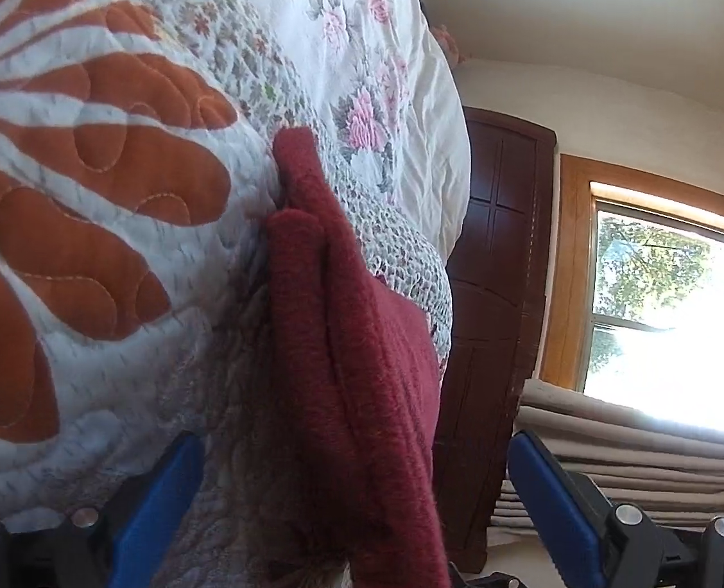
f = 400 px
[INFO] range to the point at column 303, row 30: 49.9 cm.
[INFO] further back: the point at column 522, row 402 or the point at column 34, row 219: The point at column 522, row 402.
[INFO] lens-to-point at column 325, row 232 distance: 15.5 cm.
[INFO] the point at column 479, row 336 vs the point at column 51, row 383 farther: The point at column 479, row 336.
